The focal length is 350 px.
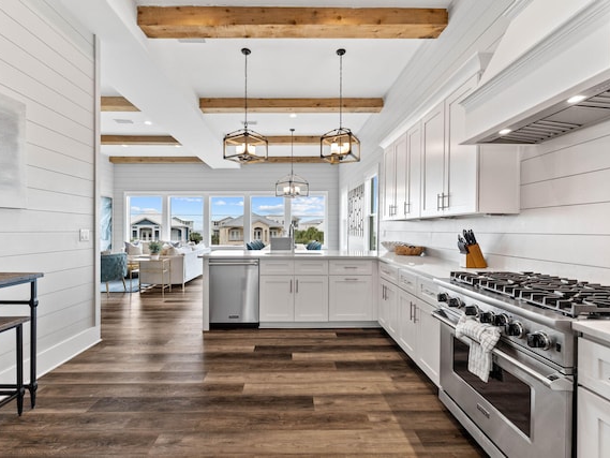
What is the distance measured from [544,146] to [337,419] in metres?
2.10

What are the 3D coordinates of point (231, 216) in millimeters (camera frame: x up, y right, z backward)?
(367, -2118, -9956)

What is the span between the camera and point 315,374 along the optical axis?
290 centimetres

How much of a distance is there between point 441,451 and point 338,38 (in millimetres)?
3453

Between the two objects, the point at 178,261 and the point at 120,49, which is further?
the point at 178,261

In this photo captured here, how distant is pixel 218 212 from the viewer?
9.91 m

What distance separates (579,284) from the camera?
1.70 metres

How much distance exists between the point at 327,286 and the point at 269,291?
69 centimetres

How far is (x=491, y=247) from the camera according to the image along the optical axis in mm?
2648

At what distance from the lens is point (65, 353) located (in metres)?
3.06

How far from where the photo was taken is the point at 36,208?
270cm

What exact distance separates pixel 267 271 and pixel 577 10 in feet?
11.3

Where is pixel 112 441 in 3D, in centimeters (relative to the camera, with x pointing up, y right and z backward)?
(-122, -111, -198)

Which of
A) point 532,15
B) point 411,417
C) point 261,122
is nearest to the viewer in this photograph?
point 532,15

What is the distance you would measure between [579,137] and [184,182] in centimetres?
921

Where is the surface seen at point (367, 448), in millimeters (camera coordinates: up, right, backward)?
(-1219, 343, -1961)

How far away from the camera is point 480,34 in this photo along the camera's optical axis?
2.80 metres

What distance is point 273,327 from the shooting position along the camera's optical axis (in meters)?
4.17

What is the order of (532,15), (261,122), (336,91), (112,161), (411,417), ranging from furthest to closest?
(112,161) > (261,122) > (336,91) > (411,417) > (532,15)

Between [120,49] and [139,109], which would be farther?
[139,109]

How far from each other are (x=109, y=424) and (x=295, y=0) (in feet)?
12.0

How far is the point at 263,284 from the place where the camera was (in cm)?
415

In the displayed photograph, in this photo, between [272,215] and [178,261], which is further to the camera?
[272,215]
